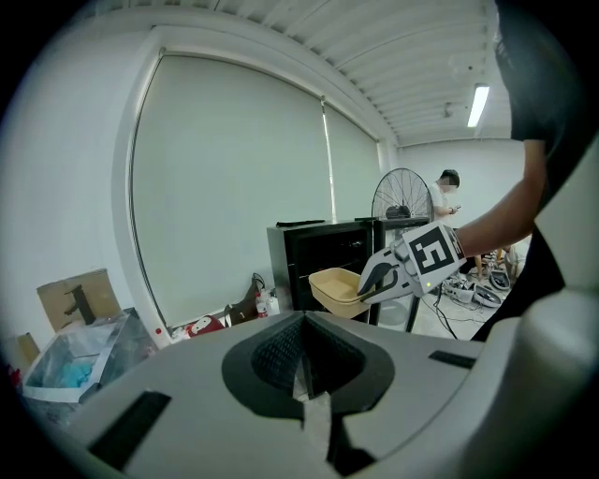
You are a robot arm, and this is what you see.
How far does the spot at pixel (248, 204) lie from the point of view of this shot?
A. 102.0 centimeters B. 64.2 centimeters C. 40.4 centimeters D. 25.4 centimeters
A
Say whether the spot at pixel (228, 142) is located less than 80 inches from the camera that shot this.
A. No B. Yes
B
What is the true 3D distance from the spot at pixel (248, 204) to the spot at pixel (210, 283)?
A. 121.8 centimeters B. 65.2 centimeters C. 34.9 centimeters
B
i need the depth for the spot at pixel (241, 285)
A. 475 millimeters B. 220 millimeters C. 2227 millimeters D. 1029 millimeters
D
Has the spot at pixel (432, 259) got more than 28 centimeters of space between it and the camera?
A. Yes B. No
B
